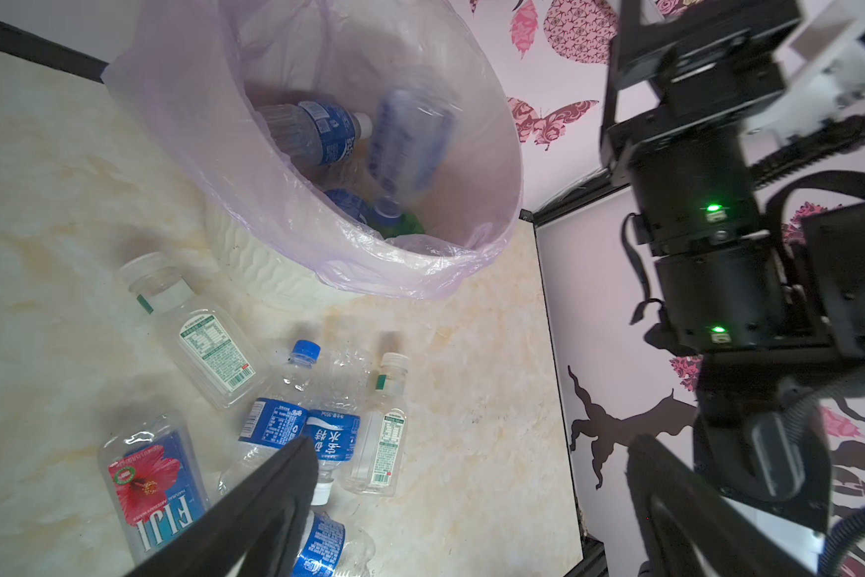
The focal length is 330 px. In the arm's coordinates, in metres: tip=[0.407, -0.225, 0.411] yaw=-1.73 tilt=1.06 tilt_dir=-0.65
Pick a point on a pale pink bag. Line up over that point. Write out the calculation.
Pale pink bag: pixel (349, 252)
Spot straight below the gripper: (239, 434)
Error right in the picture ≈ -0.003 m
Error up in the picture ≈ 0.101 m
Picture right, in the arm's axes = (cos(yaw), sin(yaw)) = (cos(-1.73), sin(-1.73)) = (-0.159, -0.987)
Picture up, in the arm's axes = (-sin(yaw), cos(yaw)) = (0.987, -0.159)
Move = error right × picture right + error up × picture up = -0.003 × (-0.159, -0.987) + 0.101 × (0.987, -0.159) = (0.100, -0.013) m
New position = tip + move = (0.407, -0.225) + (0.100, -0.013) = (0.507, -0.238) m
Length of the move = √(0.100² + (-0.013)²) = 0.101 m
Lined up to begin with (within 0.02 m)? 0.101 ≥ 0.02, so no
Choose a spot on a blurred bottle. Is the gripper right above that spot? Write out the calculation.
Blurred bottle: pixel (407, 144)
Spot straight below the gripper: (239, 434)
Error right in the picture ≈ 0.094 m
Error up in the picture ≈ 0.324 m
Picture right, in the arm's axes = (cos(yaw), sin(yaw)) = (cos(-1.73), sin(-1.73)) = (-0.159, -0.987)
Picture up, in the arm's axes = (-sin(yaw), cos(yaw)) = (0.987, -0.159)
Move = error right × picture right + error up × picture up = 0.094 × (-0.159, -0.987) + 0.324 × (0.987, -0.159) = (0.305, -0.144) m
New position = tip + move = (0.407, -0.225) + (0.305, -0.144) = (0.712, -0.369) m
Length of the move = √(0.305² + (-0.144)²) = 0.337 m
Lined up (within 0.02 m)? 0.337 ≥ 0.02, so no
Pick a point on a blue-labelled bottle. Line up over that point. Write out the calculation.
Blue-labelled bottle: pixel (318, 133)
Spot straight below the gripper: (239, 434)
Error right in the picture ≈ -0.011 m (measured parallel to the ground, though from here the point appears right of the landing spot)
Error up in the picture ≈ 0.278 m
Picture right, in the arm's axes = (cos(yaw), sin(yaw)) = (cos(-1.73), sin(-1.73)) = (-0.159, -0.987)
Picture up, in the arm's axes = (-sin(yaw), cos(yaw)) = (0.987, -0.159)
Move = error right × picture right + error up × picture up = -0.011 × (-0.159, -0.987) + 0.278 × (0.987, -0.159) = (0.276, -0.033) m
New position = tip + move = (0.407, -0.225) + (0.276, -0.033) = (0.683, -0.258) m
Length of the move = √(0.276² + (-0.033)²) = 0.278 m
Lined up to begin with (within 0.02 m)? 0.278 ≥ 0.02, so no
